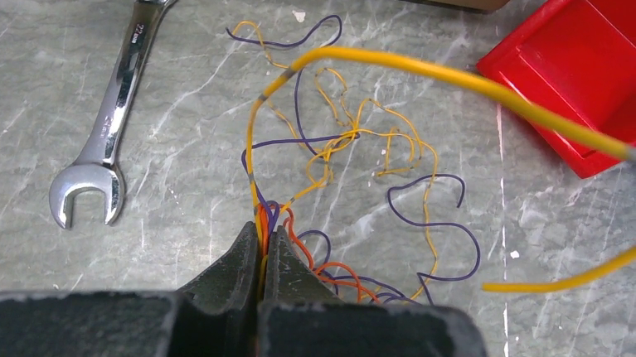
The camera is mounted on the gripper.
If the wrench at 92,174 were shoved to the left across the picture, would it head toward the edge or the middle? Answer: the edge
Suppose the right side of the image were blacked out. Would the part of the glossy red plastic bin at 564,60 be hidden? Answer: yes
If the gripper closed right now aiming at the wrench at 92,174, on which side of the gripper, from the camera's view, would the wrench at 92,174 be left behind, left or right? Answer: left
